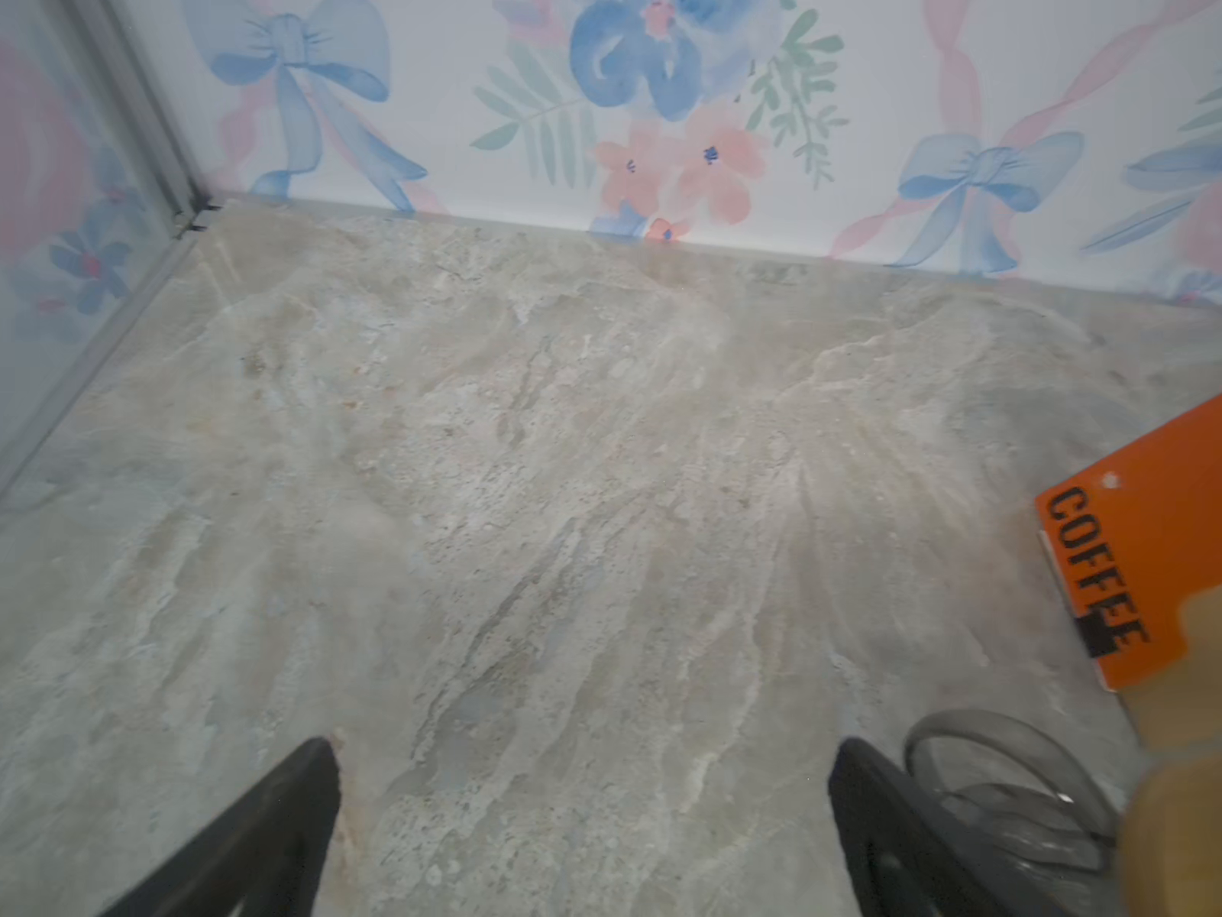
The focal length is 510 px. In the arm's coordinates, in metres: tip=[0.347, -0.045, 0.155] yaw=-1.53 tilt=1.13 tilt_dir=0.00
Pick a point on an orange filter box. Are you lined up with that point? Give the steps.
Orange filter box: pixel (1190, 526)
Spot straight below the gripper: (553, 841)
Gap right in the image ≈ 0.298 m
Gap up in the image ≈ 0.109 m
Image right, in the arm's axes = (cos(yaw), sin(yaw)) = (cos(-1.53), sin(-1.53)) = (0.041, -0.999)
Image up, in the arm's axes = (-sin(yaw), cos(yaw)) = (0.999, 0.041)
Move = gap right × image right + gap up × image up = 0.298 × (0.041, -0.999) + 0.109 × (0.999, 0.041) = (0.121, -0.293) m
Goal = tip + move = (0.347, -0.045) + (0.121, -0.293) = (0.468, -0.338) m
Distance to move = √(0.121² + (-0.293)²) = 0.317 m
Lined up (within 0.02 m)? 0.317 ≥ 0.02, so no
